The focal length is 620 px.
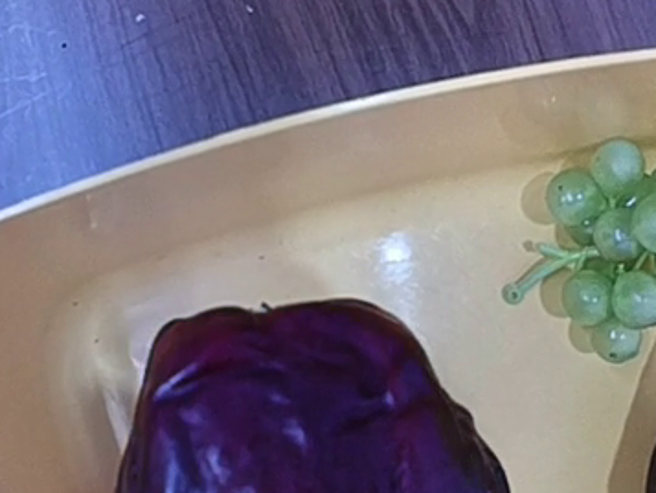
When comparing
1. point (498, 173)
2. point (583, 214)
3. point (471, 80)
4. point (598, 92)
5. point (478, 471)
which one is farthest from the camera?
point (498, 173)

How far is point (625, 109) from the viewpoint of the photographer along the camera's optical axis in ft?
0.474

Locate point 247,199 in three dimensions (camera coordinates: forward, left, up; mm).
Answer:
(159, 21, 12)

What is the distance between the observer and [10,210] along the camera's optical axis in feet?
0.329

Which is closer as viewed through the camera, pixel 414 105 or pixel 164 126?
pixel 414 105

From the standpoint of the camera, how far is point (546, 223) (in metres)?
0.218

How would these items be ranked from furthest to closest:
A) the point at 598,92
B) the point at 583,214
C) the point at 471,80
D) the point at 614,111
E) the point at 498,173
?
the point at 498,173 → the point at 583,214 → the point at 614,111 → the point at 598,92 → the point at 471,80

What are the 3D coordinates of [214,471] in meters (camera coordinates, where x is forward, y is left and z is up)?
(0.073, 0.014, -0.028)

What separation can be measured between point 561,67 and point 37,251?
0.386 ft

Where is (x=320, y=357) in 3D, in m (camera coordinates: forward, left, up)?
(0.081, 0.001, -0.015)

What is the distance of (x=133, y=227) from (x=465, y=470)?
10.2 cm

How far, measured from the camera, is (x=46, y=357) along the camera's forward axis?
20.2 centimetres

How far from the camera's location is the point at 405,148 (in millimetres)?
145

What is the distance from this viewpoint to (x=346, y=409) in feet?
0.252

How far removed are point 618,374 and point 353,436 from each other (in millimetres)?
183

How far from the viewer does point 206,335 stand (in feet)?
0.278

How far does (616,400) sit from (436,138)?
144mm

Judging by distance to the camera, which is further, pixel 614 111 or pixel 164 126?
pixel 164 126

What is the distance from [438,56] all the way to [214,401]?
0.178 metres

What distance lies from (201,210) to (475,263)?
0.106 meters

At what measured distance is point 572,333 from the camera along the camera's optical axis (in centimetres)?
21.8

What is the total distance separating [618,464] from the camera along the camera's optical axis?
22.1 centimetres

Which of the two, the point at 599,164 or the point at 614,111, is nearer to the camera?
the point at 614,111
